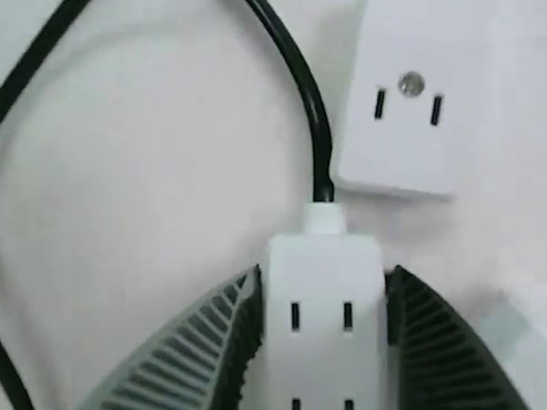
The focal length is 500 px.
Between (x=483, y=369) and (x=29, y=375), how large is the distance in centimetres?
14.5

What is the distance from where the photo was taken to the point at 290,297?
12.5 cm

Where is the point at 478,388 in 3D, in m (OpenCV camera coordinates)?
(0.035, 0.031, 0.086)

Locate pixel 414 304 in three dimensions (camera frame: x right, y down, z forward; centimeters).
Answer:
(3.2, 2.3, 11.5)

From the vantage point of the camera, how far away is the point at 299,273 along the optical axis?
0.405 feet

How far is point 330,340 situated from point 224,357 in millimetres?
34

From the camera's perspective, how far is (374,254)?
0.12 meters

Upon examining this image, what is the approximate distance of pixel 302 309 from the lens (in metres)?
0.13

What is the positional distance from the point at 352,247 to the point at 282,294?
2.1cm

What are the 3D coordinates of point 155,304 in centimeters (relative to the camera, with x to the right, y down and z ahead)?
(-3.7, 3.1, 16.2)

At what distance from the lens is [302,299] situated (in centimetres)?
12.5

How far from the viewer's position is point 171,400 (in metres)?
0.09

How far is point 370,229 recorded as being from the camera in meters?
0.14

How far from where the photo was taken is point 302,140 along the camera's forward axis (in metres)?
0.15

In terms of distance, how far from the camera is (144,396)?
0.296 feet

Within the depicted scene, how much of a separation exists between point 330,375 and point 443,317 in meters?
0.03
